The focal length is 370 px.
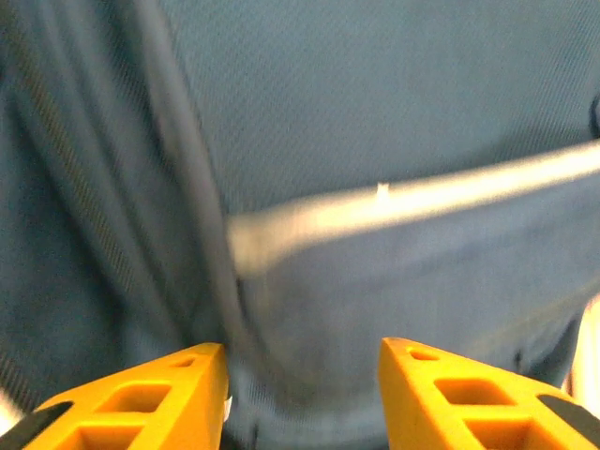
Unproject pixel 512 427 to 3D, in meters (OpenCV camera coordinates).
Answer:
(0.035, 0.033, 0.059)

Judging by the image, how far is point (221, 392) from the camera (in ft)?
0.297

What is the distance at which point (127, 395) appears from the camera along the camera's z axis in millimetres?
72

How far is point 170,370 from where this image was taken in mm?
76

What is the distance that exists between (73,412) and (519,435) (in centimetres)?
7.5

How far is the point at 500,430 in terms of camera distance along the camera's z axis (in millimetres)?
60

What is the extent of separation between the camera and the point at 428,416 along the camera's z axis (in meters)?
0.060

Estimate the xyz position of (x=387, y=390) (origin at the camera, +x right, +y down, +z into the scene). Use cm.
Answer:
(2.2, 4.1, 8.8)

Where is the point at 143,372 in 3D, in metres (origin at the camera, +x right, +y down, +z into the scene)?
(-0.031, 0.031, 0.075)

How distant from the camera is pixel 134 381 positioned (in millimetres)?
72

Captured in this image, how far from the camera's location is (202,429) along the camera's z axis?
0.076 metres

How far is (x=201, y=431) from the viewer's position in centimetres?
7.4

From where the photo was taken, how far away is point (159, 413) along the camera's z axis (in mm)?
61
